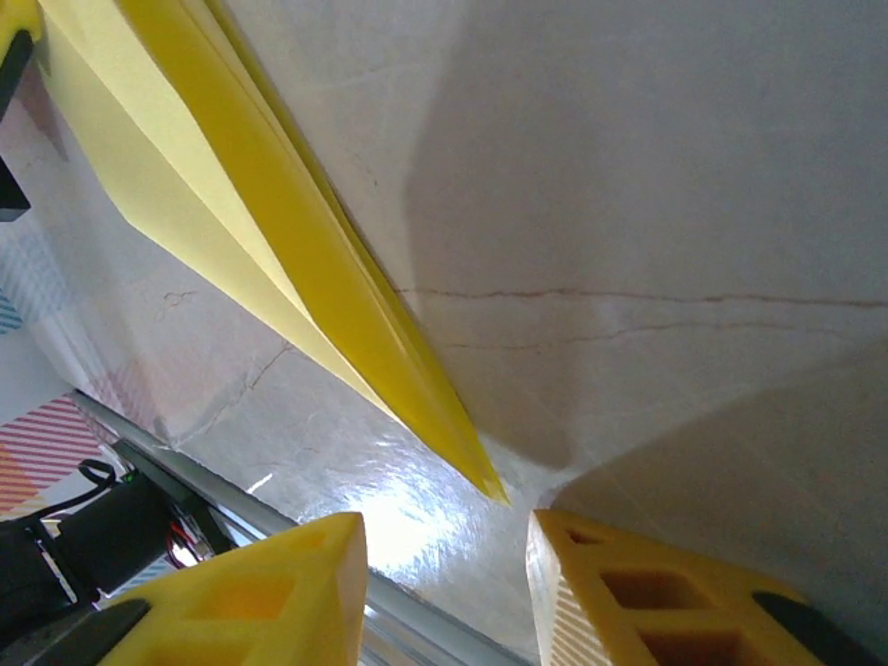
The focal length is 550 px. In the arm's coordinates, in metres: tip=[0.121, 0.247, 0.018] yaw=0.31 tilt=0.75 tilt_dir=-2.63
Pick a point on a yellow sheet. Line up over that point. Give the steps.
Yellow sheet: pixel (181, 135)
Where the gripper would land: (487, 500)
Offset right in the picture ≈ -0.064 m
Offset up in the picture ≈ 0.057 m
Picture right, in the arm's axes = (cos(yaw), sin(yaw)) = (cos(0.31), sin(0.31)) = (0.952, 0.305)
Picture up, in the arm's axes = (-sin(yaw), cos(yaw)) = (-0.305, 0.952)
Move = offset right × picture right + offset up × picture up = -0.064 × (0.952, 0.305) + 0.057 × (-0.305, 0.952) = (-0.078, 0.035) m
Target = tip + move = (0.121, 0.247) + (-0.078, 0.035) = (0.043, 0.282) m
Length of the move = √((-0.078)² + 0.035²) = 0.085 m
Already lined up (within 0.02 m)? 0.085 ≥ 0.02, so no
